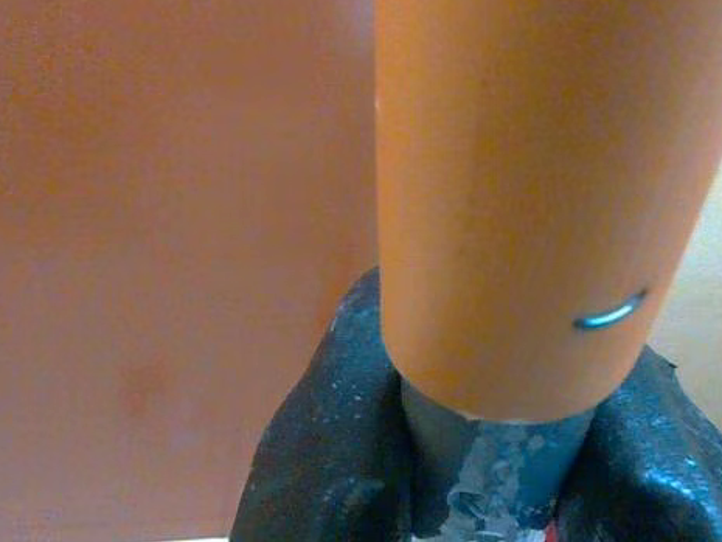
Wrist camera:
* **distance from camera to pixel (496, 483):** 6.6 centimetres
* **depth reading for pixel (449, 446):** 6.5 centimetres
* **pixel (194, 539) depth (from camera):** 88.6 centimetres
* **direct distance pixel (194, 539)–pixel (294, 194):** 57.2 centimetres
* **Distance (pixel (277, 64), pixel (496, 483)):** 45.0 centimetres
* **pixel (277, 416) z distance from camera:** 7.0 centimetres
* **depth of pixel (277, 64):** 47.4 centimetres
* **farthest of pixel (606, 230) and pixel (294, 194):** pixel (294, 194)
